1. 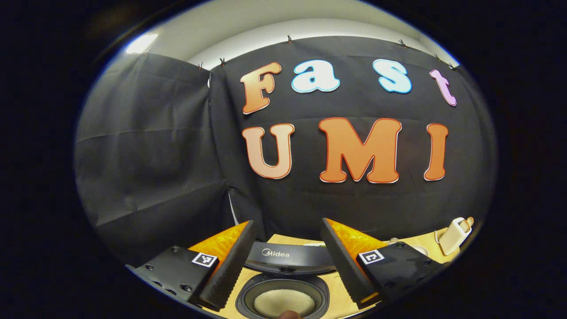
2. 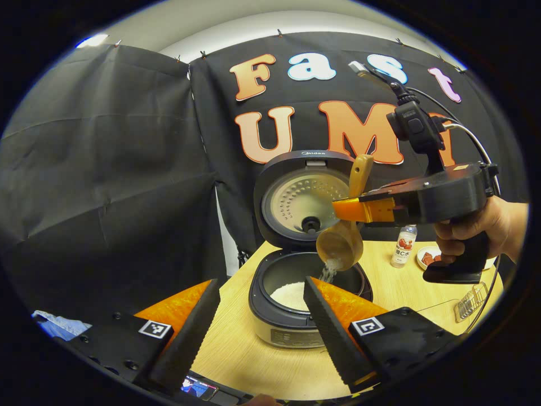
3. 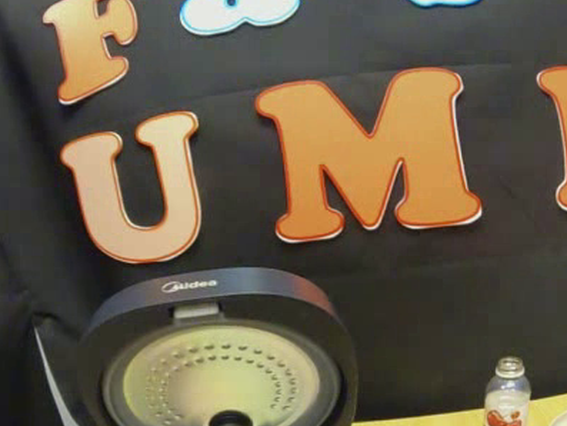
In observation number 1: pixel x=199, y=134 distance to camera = 74.8 centimeters
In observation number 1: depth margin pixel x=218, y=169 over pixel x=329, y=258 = 72.1 centimeters
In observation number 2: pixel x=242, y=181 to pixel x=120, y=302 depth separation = 57.9 centimeters
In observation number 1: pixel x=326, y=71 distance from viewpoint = 53.2 centimeters
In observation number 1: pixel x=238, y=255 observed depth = 8.3 centimeters
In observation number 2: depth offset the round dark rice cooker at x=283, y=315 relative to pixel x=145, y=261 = -34.9 centimeters
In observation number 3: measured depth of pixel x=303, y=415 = 38.5 centimeters
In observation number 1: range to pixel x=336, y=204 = 60.4 centimeters
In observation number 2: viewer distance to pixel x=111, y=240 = 43.8 centimeters
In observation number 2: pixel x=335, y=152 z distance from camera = 28.2 centimeters
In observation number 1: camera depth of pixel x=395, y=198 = 45.9 centimeters
